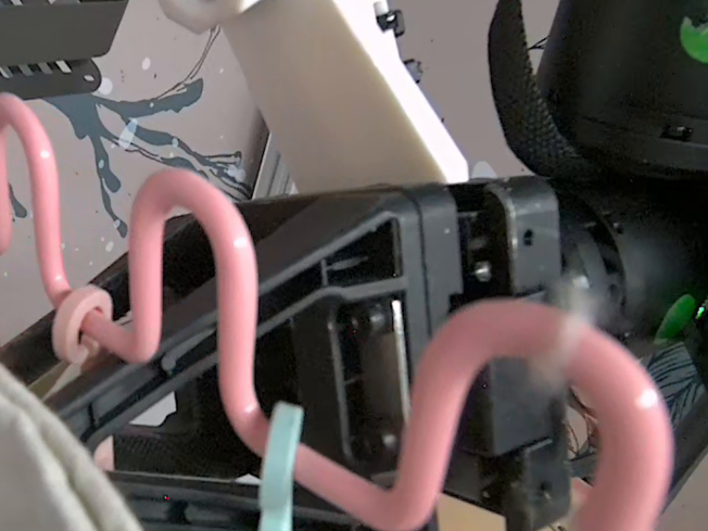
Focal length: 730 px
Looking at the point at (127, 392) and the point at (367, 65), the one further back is the point at (367, 65).
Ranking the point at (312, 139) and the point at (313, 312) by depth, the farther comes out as the point at (312, 139).
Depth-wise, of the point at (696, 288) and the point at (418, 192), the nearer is the point at (418, 192).
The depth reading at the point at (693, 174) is 20.0 cm.
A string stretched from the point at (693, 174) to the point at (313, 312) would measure 11.1 cm.
